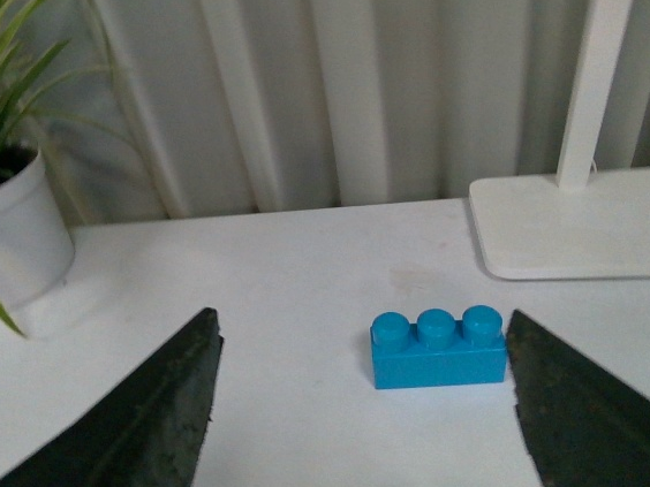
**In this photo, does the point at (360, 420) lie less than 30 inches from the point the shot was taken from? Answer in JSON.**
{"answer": true}

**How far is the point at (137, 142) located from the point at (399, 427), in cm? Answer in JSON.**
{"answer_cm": 52.7}

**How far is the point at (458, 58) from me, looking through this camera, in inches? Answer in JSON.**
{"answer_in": 21.2}

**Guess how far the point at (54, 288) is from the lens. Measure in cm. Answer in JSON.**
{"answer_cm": 53.6}

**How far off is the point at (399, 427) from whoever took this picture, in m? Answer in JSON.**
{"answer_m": 0.335}

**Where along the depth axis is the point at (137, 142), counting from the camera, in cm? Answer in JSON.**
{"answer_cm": 64.7}

